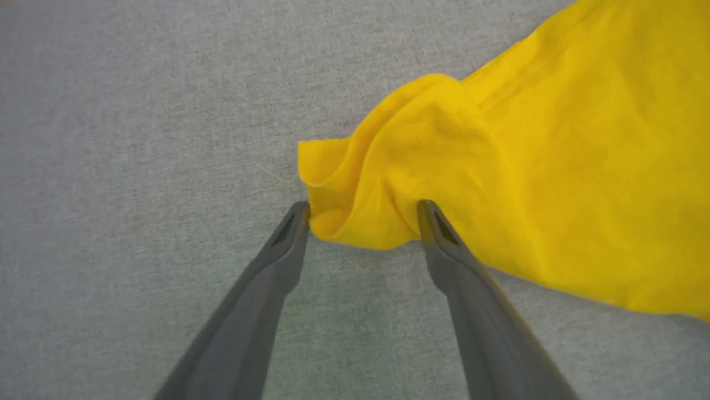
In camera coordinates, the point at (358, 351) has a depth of 0.108 m.
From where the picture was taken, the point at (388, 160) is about 0.111 m away.
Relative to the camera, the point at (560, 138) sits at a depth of 0.120 m.
